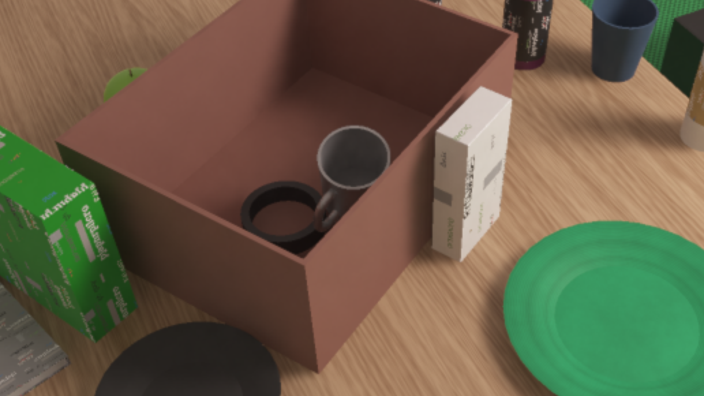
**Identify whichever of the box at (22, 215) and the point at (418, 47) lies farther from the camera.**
The point at (418, 47)

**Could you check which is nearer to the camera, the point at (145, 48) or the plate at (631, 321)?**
The plate at (631, 321)

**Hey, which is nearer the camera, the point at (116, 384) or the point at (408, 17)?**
The point at (116, 384)

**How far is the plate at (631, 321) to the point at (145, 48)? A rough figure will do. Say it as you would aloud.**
Thirty inches

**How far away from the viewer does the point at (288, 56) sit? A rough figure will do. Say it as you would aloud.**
Forty-seven inches

